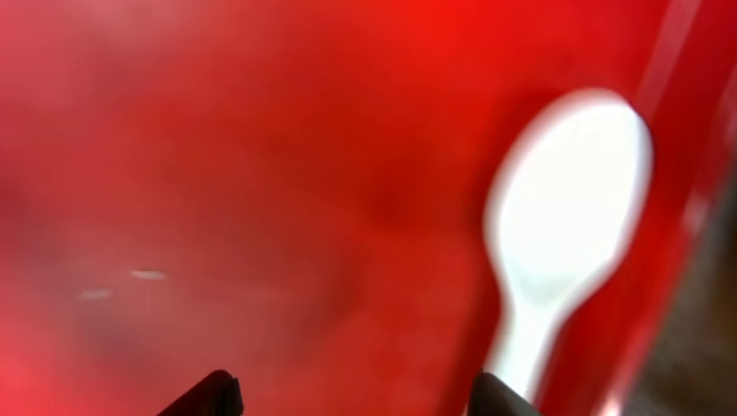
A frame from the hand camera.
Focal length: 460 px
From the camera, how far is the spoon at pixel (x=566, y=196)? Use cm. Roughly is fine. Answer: 12
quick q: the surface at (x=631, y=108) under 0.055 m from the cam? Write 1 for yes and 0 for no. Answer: 0
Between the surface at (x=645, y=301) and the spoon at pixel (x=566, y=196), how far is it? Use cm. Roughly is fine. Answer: 4
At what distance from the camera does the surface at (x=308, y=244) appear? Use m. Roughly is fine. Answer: 0.14
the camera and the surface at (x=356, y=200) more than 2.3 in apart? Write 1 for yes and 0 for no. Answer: 1
